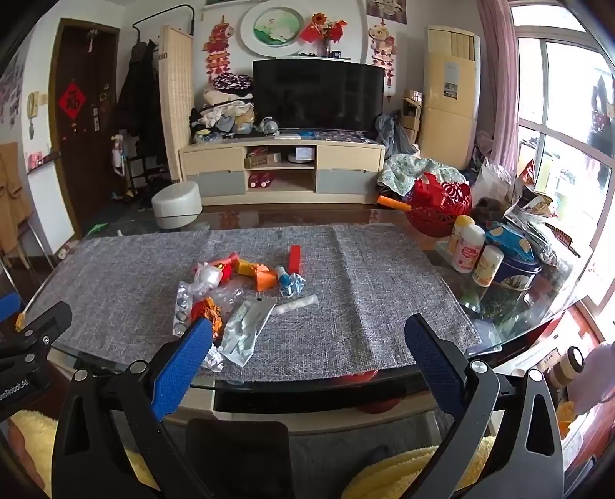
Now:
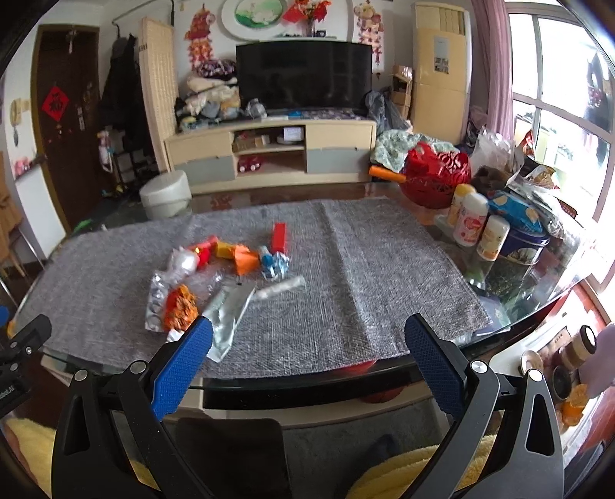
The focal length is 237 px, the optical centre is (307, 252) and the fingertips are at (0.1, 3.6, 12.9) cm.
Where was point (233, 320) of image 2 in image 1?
[255, 331]
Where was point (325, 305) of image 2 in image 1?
[335, 321]
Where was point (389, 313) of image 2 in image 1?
[390, 330]
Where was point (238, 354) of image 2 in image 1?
[258, 361]
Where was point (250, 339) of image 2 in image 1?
[269, 348]
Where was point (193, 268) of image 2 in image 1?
[217, 282]
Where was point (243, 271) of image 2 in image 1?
[262, 288]
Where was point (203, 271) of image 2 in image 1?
[225, 286]
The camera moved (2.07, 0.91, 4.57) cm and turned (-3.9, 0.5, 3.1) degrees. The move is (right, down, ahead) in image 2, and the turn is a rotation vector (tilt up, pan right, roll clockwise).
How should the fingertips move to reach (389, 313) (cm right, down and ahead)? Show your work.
In image 1: (390, 330)
Lens distortion: small
With the camera's turn undone = (390, 330) rotated by (3.9, -0.5, -3.1) degrees = (390, 308)
Parallax in y = 308 − 313 = -5 px, too small to triangulate
Estimated depth ≈ 29.5 cm
Right of the camera ≈ 11.0 cm
Down from the camera ≈ 8.1 cm
From the fingertips = (right, down, depth) − fingertips = (11.0, 8.1, 29.5) − (0.1, 3.6, 12.9) = (10.9, 4.5, 16.6) cm
If I closed now, would that point be between the fingertips? no
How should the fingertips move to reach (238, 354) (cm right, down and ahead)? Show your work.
In image 1: (258, 361)
Lens distortion: too large to triangulate
Estimated depth ≈ 25.1 cm
Right of the camera ≈ -8.1 cm
Down from the camera ≈ 12.0 cm
From the fingertips = (right, down, depth) − fingertips = (-8.1, 12.0, 25.1) − (0.1, 3.6, 12.9) = (-8.2, 8.4, 12.2) cm
If I closed now, would that point be between the fingertips? no
